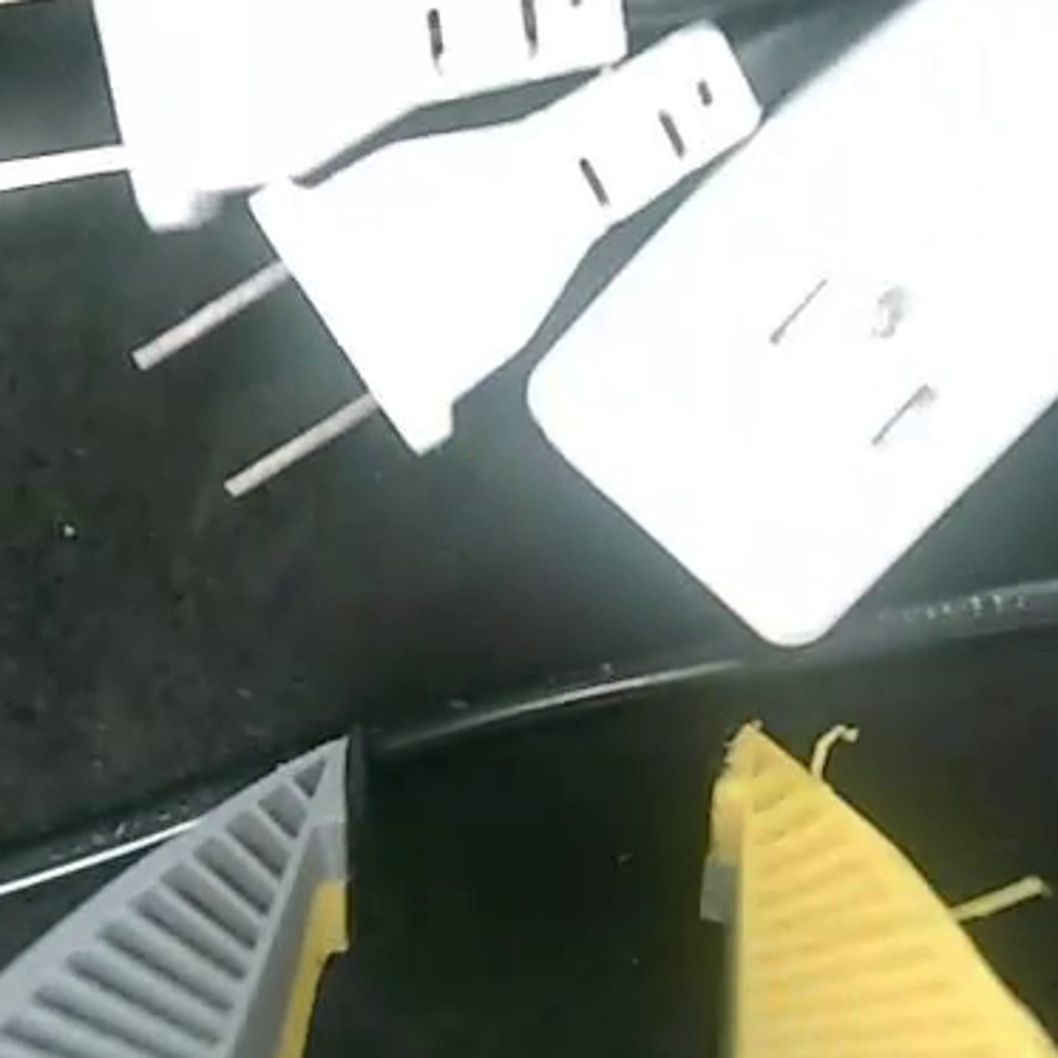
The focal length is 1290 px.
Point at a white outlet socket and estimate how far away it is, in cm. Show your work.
Location: (860, 310)
Endpoints: (771, 120), (1054, 398)
Apparent span = √((1054 − 771)² + (398 − 120)²) = 397 px
Physical span ≈ 3.2 cm
Distance from the camera = focal length × physical span / apparent span = 1290 × 3.2 / 397 = 10.4 cm
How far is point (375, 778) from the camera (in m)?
0.128
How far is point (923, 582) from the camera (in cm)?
12.7
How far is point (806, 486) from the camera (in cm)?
10.5
